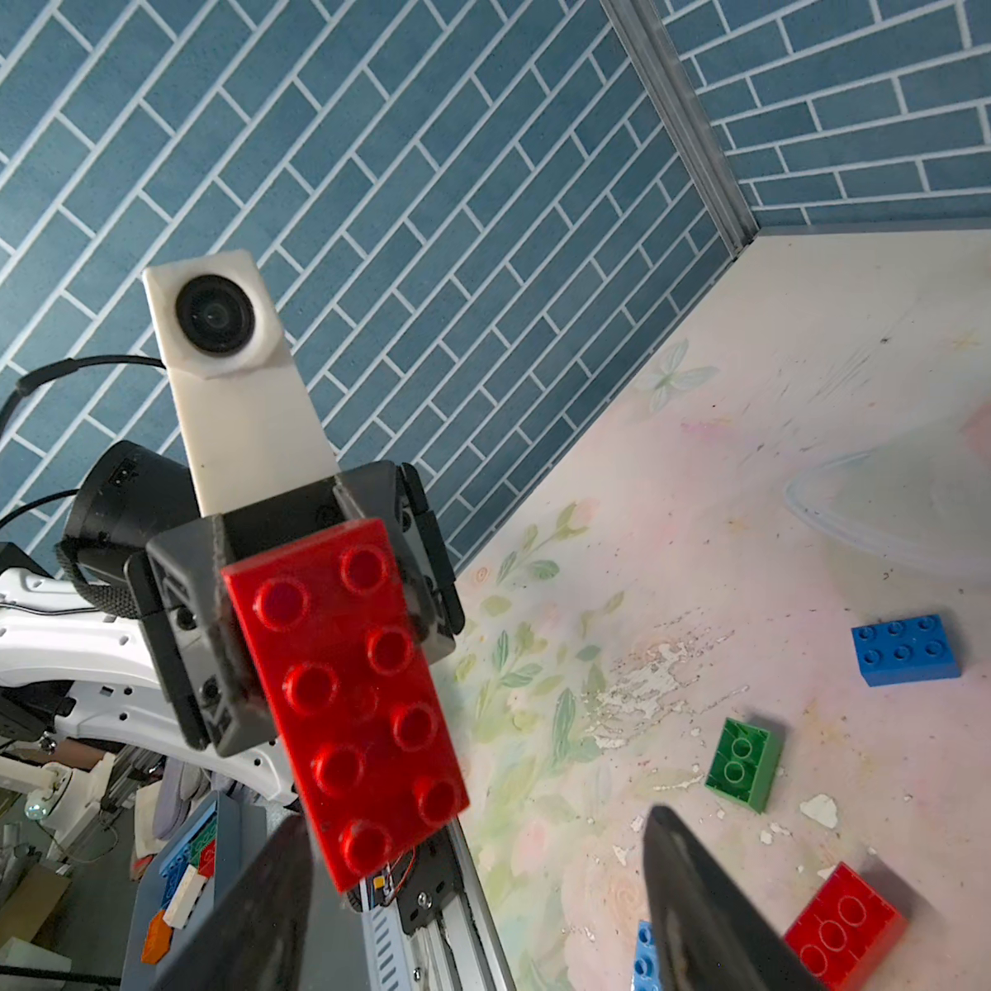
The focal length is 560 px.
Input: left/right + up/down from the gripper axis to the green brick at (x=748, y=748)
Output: 20.0 cm right, then 22.6 cm down.
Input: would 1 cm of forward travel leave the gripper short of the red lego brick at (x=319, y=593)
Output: Yes.
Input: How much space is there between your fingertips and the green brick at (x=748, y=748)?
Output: About 37.5 cm.
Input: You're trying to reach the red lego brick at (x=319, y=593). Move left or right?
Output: Left.
